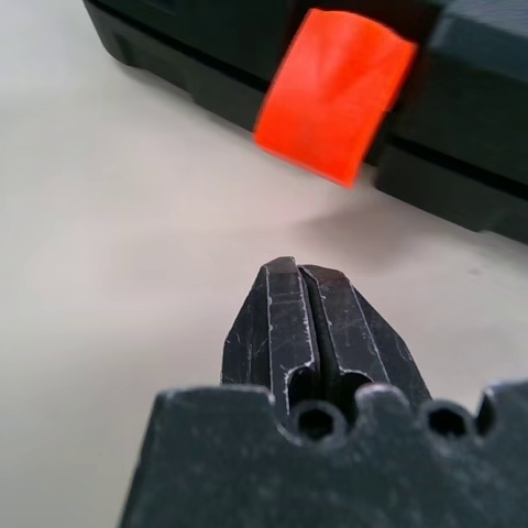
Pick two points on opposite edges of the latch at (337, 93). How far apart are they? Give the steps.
Actual span ≈ 2.8 cm
Opposite edges: (279, 66), (384, 116)
Apparent span = √((384 − 279)² + (116 − 66)²) = 116 px
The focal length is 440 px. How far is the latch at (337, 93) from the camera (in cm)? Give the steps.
Depth = focal length × actual span ÷ apparent span = 440 × 2.8 ÷ 116 = 10.6 cm
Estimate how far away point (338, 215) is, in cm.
14.0
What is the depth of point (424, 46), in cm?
10.6
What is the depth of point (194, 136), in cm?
15.7
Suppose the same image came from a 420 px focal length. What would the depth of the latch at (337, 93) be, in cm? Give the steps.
Depth = focal length × actual span ÷ apparent span = 420 × 2.8 ÷ 116 = 10.1 cm
